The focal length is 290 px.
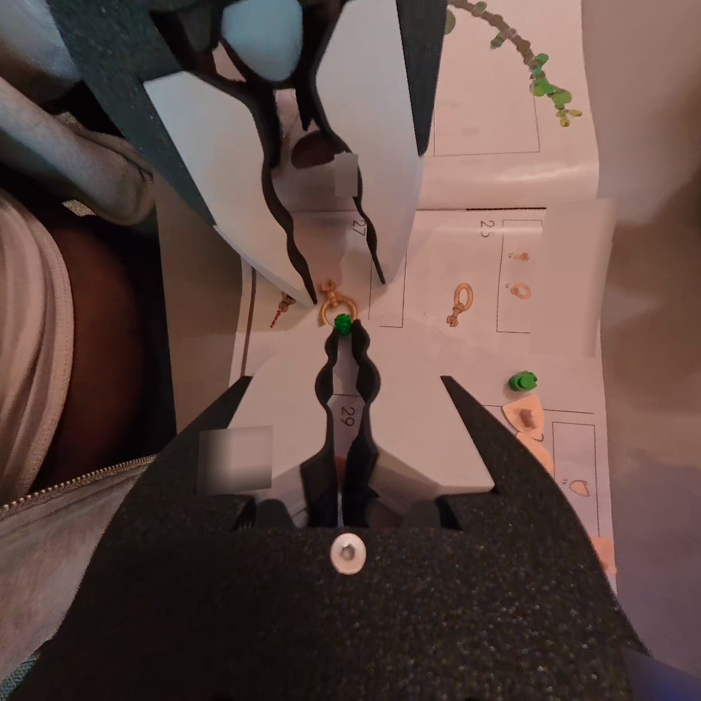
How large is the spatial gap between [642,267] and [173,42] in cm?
20.0

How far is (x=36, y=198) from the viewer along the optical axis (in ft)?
0.670

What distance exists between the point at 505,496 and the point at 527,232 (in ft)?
0.443

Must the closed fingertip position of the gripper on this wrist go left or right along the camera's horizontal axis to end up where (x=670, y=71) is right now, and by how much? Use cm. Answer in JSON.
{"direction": "right", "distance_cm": 16.5}

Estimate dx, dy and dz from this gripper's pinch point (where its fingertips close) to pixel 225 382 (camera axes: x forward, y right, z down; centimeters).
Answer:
(0.8, -6.3, 2.7)

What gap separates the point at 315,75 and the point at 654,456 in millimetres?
192

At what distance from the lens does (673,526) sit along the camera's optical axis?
0.122 m

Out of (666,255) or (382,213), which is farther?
(666,255)

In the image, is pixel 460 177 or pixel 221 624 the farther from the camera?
pixel 460 177

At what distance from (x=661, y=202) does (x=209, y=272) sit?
9.04 inches

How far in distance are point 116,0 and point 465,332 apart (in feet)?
0.503

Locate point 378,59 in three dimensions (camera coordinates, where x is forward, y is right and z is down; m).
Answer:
(0.083, 0.008, -0.082)

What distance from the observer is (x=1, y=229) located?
16.4cm

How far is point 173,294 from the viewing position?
0.531ft

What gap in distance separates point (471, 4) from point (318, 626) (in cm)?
28.0

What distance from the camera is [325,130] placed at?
0.307 feet

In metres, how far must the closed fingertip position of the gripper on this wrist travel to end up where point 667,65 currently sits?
0.214

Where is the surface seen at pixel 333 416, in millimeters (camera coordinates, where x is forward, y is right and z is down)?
(143, -8, 32)

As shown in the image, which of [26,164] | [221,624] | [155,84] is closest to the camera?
[221,624]

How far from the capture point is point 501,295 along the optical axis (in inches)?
5.65

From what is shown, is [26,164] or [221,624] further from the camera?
[26,164]

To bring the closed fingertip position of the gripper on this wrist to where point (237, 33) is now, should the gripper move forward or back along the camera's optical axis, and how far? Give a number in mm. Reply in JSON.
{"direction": "back", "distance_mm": 56}

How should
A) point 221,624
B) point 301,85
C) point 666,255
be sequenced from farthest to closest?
point 666,255
point 301,85
point 221,624

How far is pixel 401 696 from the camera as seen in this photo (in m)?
0.036

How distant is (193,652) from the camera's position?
0.129ft

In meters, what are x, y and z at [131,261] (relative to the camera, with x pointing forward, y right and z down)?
(0.226, -0.168, -0.068)

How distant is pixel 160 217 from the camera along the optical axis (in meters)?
0.170
